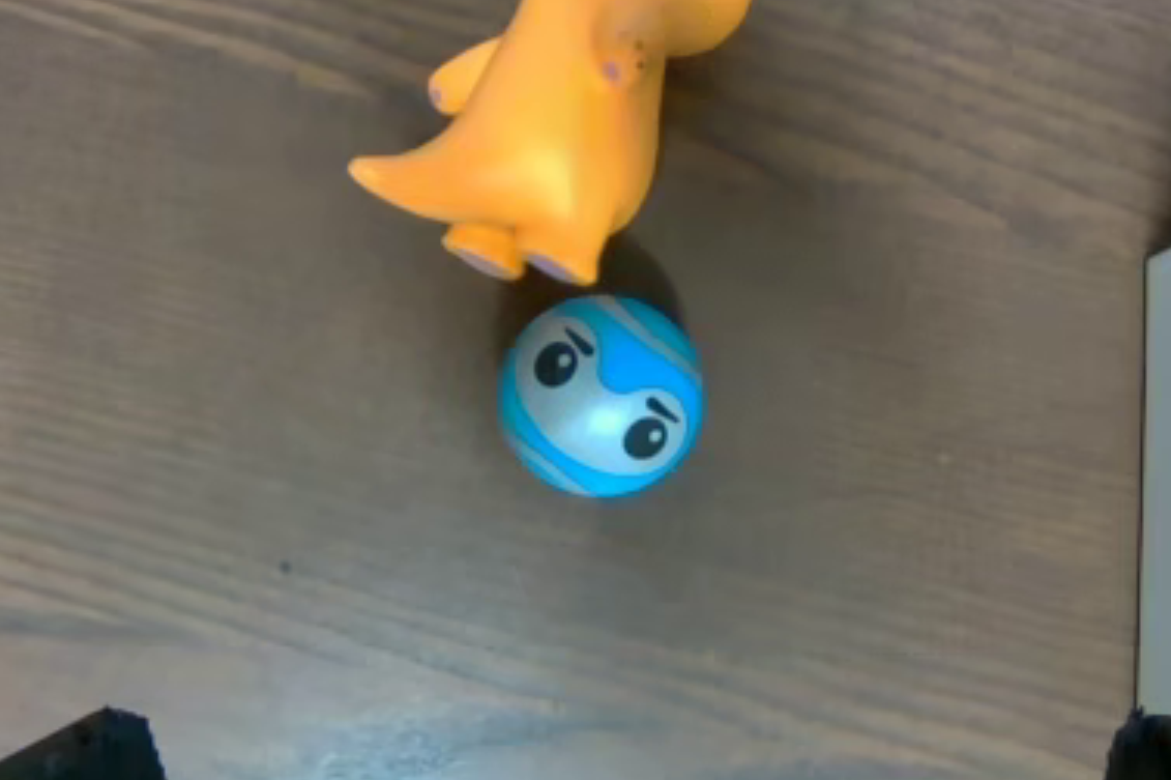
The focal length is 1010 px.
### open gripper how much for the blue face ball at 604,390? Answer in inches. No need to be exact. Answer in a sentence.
The width across the blue face ball at 604,390 works out to 2 in.

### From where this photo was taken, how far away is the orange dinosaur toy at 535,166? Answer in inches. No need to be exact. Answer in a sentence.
From the viewpoint of this photo, the orange dinosaur toy at 535,166 is 11 in away.

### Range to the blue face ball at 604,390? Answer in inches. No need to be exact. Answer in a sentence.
From where the picture was taken, the blue face ball at 604,390 is about 10 in away.

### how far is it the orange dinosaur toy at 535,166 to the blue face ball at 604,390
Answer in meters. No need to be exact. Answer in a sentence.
Measured in 3D, the distance from the orange dinosaur toy at 535,166 to the blue face ball at 604,390 is 0.06 m.

